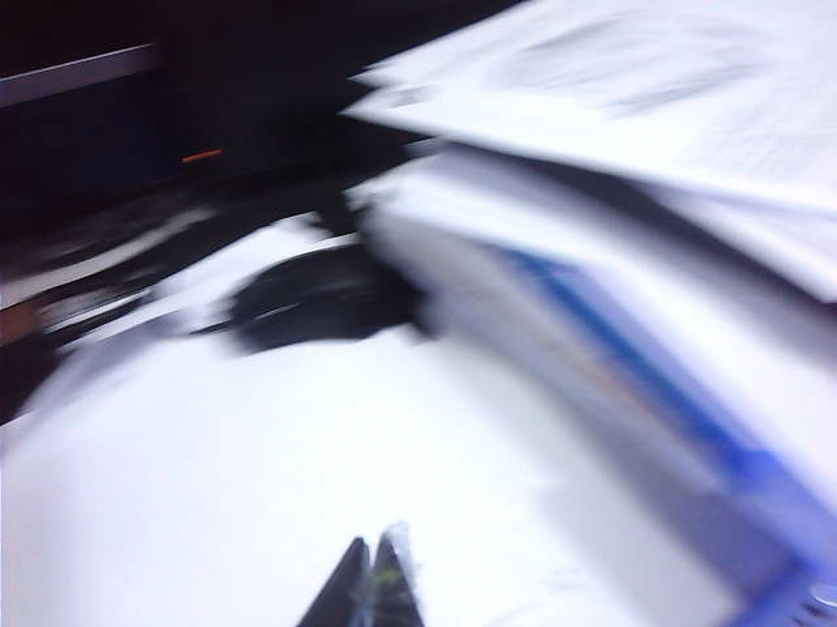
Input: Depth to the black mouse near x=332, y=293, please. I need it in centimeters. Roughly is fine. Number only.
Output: 34
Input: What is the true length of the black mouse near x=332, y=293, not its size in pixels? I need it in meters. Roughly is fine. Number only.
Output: 0.10
